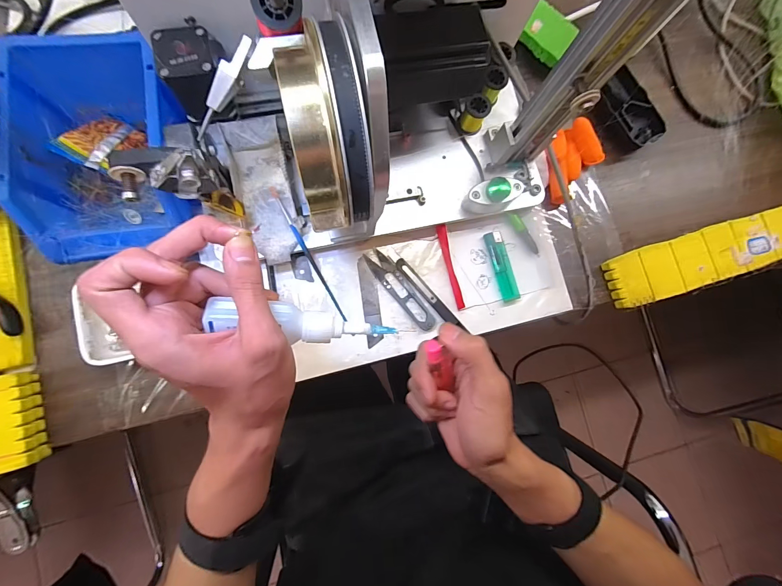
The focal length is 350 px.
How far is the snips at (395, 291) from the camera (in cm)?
36.9
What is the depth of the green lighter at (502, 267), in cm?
38.4
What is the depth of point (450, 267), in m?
0.369
